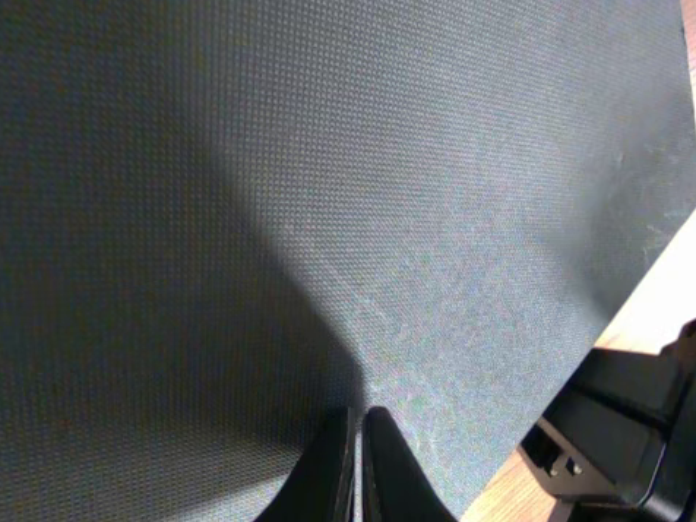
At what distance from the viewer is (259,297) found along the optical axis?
7.9 centimetres

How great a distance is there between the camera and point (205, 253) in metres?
0.07

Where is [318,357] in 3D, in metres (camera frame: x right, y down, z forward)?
(-0.006, 0.018, 0.089)

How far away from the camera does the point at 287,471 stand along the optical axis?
9.2 centimetres

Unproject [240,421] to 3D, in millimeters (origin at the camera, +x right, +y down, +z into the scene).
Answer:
(-19, 28, 83)

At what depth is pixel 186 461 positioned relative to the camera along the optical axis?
80mm

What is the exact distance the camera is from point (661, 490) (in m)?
0.13

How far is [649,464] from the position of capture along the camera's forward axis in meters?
0.13

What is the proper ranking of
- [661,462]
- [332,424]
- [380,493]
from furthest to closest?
[661,462] → [332,424] → [380,493]

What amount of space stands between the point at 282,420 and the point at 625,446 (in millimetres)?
110

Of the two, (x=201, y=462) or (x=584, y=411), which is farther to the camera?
(x=584, y=411)

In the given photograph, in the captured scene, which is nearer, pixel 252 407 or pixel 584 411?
pixel 252 407

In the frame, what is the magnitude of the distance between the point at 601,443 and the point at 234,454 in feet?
0.38

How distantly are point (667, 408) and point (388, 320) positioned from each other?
4.06 inches

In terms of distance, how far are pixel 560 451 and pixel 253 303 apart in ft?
0.45

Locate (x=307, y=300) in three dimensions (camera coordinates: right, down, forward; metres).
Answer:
(-0.007, 0.007, 0.085)

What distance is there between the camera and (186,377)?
0.08 m

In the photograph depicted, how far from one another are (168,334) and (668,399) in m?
0.14

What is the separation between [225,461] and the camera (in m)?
0.08

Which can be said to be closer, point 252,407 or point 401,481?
point 401,481

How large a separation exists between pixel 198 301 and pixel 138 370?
0.01 meters

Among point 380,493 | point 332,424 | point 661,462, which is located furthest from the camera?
point 661,462

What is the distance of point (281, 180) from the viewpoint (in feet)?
0.25
